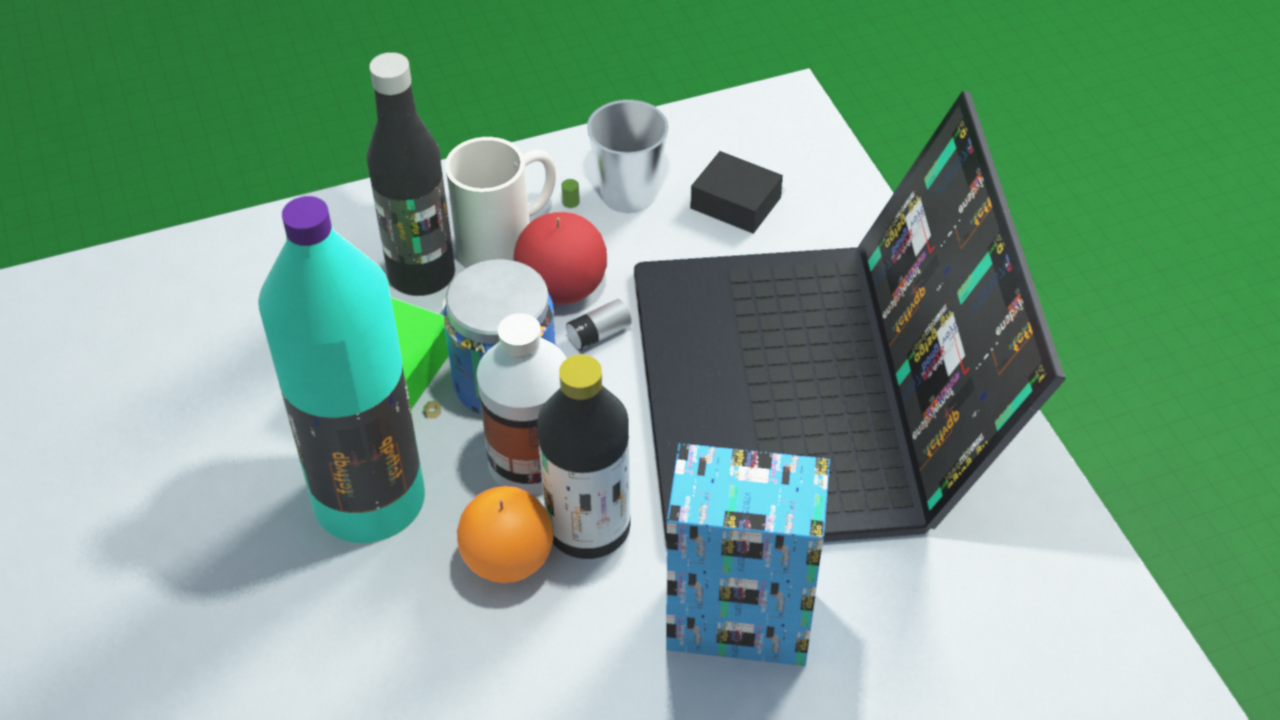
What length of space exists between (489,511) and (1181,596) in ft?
4.487

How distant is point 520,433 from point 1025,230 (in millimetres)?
1669

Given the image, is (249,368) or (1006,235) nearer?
(1006,235)

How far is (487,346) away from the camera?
127.1 cm

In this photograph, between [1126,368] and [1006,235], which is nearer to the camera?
[1006,235]

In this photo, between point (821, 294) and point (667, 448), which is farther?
point (821, 294)

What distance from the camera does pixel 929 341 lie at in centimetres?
129.8

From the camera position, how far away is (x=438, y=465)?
1.309m

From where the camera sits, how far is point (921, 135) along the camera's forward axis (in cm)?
286.2

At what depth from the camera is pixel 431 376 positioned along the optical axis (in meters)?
1.362

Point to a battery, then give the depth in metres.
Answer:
[598, 324], 1.374 metres

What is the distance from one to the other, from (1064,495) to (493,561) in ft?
1.476

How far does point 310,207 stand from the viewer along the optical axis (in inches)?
41.56

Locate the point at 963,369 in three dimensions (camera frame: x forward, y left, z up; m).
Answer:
(1.242, -0.245, -0.007)

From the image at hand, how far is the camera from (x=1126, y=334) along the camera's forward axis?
2.559m

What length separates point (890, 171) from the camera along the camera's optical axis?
2803mm

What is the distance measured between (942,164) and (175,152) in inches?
73.02

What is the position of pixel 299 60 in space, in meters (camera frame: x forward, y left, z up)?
(3.005, 0.623, 0.548)

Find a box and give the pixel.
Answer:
(744, 553)
